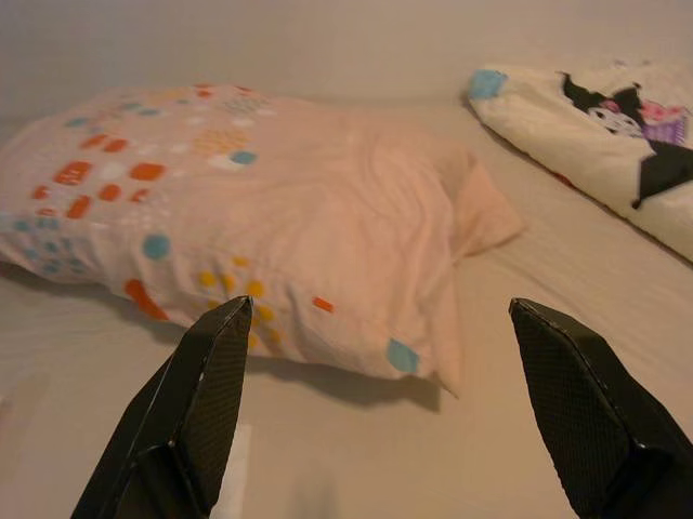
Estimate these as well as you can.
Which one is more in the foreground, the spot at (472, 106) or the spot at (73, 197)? spot at (73, 197)
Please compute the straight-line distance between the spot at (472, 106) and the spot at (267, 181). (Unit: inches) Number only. 25.6
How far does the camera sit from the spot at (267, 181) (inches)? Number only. 16.3
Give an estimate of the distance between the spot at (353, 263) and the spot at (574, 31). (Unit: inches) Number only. 33.0
